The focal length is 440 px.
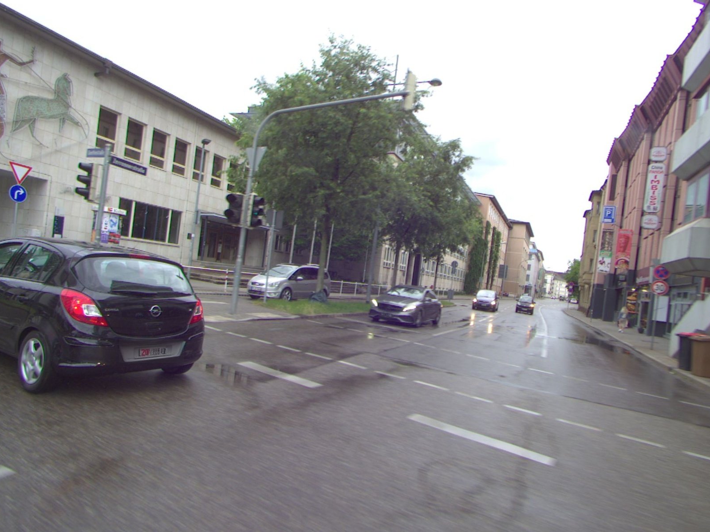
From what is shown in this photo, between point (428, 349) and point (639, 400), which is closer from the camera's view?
point (639, 400)

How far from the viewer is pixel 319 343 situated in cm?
924

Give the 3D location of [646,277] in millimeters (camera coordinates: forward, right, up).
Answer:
(28560, 19577, -759)

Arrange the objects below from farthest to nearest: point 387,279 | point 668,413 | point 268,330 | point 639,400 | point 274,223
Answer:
point 387,279, point 274,223, point 268,330, point 639,400, point 668,413

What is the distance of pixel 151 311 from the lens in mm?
4341

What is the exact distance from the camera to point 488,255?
7816 centimetres

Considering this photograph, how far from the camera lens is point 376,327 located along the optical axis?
45.0 feet

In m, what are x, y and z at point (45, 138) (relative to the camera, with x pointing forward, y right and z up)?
(20.88, -14.19, 5.64)

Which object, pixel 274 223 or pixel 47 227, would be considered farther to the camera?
pixel 47 227

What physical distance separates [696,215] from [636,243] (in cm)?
1924

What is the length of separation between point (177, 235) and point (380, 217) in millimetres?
18527

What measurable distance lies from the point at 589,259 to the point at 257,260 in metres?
38.2

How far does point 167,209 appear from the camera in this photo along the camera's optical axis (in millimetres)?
27158

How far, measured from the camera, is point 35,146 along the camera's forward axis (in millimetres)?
20531

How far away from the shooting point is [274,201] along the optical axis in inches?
640

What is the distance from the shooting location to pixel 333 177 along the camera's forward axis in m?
16.1

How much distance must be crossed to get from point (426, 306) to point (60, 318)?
1292 cm

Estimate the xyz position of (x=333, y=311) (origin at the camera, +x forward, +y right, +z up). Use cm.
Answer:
(1567, -77, -159)

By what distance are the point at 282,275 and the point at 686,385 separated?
15644 mm

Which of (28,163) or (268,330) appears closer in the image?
(268,330)

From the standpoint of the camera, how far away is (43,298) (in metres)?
4.33

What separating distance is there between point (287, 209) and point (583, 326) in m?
27.1

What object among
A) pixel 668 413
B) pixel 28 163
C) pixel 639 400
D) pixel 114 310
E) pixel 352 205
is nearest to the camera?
pixel 114 310
